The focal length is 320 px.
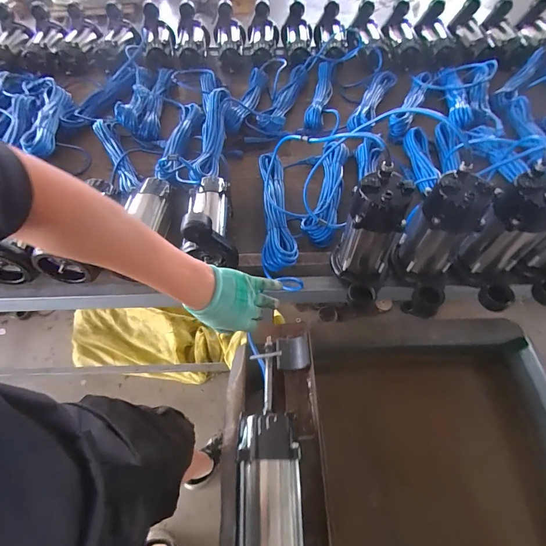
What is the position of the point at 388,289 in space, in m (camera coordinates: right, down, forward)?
(0.242, 0.035, 0.682)

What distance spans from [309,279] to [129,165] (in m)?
0.569

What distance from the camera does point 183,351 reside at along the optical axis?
130.2 centimetres

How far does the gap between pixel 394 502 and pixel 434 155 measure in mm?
893

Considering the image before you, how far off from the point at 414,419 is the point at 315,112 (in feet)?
2.811

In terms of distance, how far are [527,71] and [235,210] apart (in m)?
1.045

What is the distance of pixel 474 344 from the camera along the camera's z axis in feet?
2.130

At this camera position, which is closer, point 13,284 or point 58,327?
point 13,284

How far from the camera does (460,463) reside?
2.226ft

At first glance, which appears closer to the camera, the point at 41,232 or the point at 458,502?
the point at 41,232

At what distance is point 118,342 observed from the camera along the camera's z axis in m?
1.336

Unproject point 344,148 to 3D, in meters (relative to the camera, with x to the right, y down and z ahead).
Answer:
(0.184, -0.323, 0.841)

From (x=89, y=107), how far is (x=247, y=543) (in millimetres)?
1141

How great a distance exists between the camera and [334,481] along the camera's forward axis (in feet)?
2.361

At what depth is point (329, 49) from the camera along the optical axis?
108.4 centimetres

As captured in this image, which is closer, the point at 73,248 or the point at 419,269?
the point at 73,248

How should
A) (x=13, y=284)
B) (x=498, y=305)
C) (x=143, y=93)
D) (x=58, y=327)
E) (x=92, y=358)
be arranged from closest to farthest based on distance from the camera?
(x=498, y=305) < (x=13, y=284) < (x=143, y=93) < (x=92, y=358) < (x=58, y=327)

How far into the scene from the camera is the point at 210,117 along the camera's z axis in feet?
2.984

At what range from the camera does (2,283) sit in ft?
2.269

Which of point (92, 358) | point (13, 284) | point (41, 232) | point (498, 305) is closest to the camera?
point (41, 232)

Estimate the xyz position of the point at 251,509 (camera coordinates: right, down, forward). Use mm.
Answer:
(-27, 299, 410)

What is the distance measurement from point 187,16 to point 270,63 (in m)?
0.413

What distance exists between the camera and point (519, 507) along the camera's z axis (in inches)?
23.79
